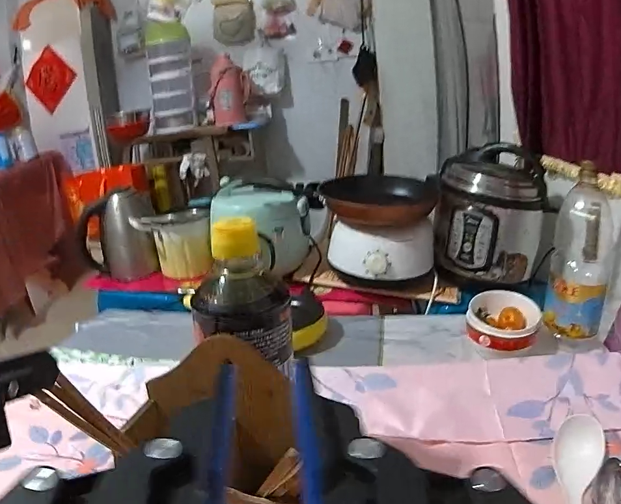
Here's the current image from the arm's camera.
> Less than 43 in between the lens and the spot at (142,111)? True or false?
false
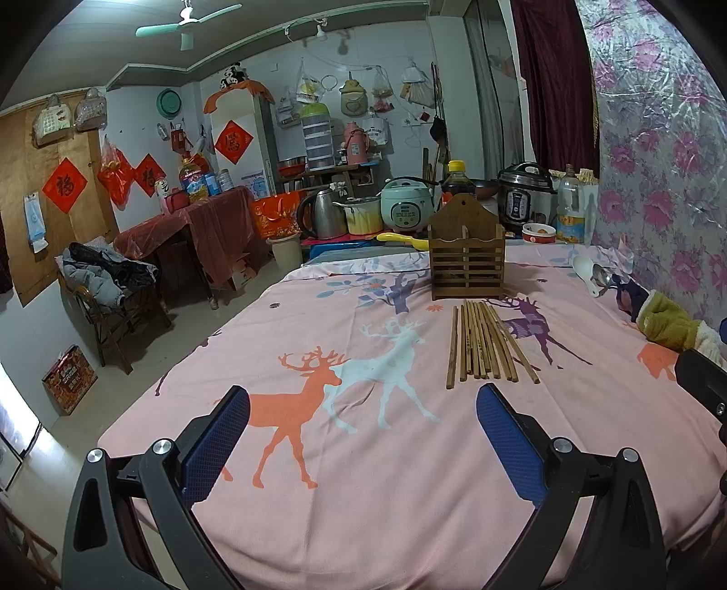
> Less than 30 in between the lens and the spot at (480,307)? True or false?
true
